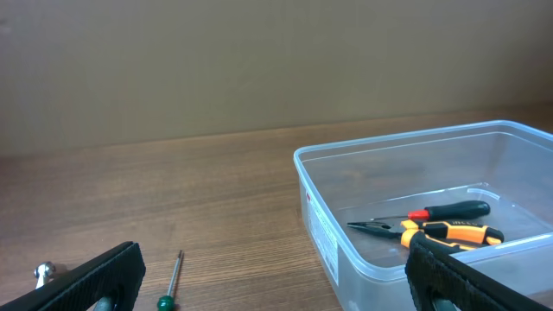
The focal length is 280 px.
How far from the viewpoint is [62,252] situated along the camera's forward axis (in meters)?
0.330

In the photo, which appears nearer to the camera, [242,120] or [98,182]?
[98,182]

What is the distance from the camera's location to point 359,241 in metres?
0.326

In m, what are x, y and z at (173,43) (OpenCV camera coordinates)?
(-0.193, -0.210, 0.519)

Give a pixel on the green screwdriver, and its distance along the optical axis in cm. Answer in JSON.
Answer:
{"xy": [170, 285], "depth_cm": 28.5}

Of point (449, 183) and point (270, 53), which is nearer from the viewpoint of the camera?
point (449, 183)

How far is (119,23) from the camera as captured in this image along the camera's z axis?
19.34 inches

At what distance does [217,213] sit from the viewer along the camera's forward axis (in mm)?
381

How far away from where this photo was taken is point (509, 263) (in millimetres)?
201

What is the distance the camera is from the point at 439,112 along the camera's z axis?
68.0 cm

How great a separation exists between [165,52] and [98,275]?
1.742ft

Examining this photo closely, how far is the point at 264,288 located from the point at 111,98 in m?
0.479

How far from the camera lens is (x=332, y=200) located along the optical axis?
14.66 inches

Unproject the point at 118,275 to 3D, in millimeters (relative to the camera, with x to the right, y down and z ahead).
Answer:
(-46, 35, 81)

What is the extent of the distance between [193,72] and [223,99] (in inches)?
3.12

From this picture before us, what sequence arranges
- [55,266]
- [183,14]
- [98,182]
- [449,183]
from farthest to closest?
1. [183,14]
2. [98,182]
3. [449,183]
4. [55,266]

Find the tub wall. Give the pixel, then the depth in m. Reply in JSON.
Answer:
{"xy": [346, 251], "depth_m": 0.199}

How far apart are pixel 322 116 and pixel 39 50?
0.553m

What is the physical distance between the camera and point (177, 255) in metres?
0.320
